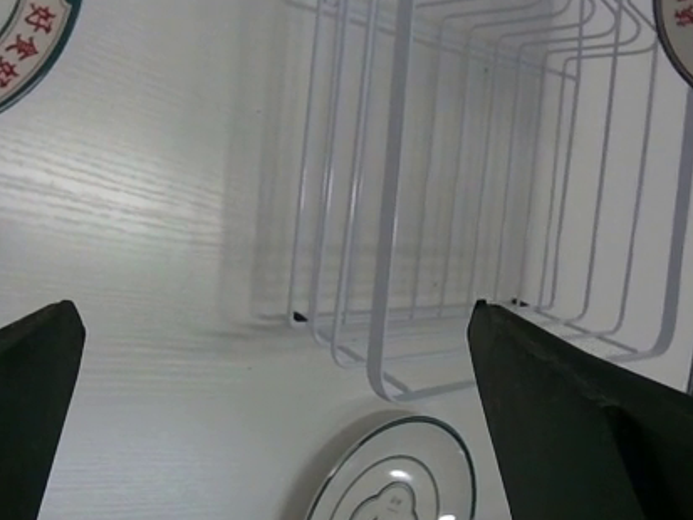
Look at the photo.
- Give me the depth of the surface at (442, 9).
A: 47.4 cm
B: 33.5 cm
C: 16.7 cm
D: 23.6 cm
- A: 47.4 cm
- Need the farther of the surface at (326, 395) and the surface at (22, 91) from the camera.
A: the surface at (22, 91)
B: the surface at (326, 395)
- B: the surface at (326, 395)
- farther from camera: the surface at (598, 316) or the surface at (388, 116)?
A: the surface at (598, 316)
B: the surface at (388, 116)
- A: the surface at (598, 316)
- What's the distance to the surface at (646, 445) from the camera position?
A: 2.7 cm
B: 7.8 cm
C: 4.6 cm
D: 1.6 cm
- B: 7.8 cm
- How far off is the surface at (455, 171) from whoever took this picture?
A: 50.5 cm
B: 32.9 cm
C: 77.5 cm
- A: 50.5 cm
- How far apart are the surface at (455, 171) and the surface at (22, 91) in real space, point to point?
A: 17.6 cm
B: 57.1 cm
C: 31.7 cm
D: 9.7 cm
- C: 31.7 cm
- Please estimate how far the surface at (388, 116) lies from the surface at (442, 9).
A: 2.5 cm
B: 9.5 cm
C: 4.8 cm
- B: 9.5 cm
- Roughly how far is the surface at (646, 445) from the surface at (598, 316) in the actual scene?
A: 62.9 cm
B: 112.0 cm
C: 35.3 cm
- A: 62.9 cm
